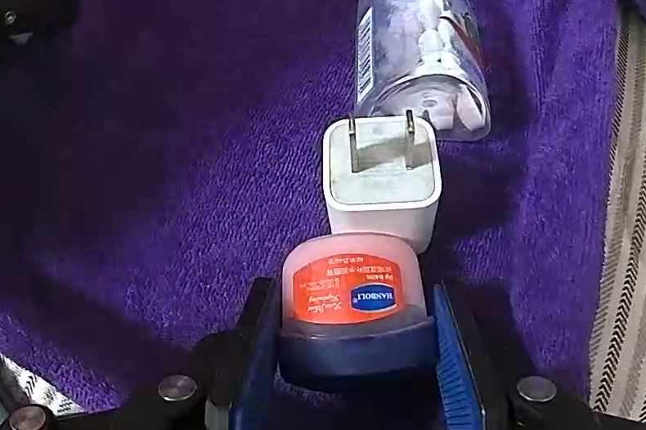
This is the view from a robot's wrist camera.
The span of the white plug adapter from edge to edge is 2.7 centimetres.
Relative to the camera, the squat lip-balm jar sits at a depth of 10.5 centimetres.
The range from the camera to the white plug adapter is 11.5 centimetres.
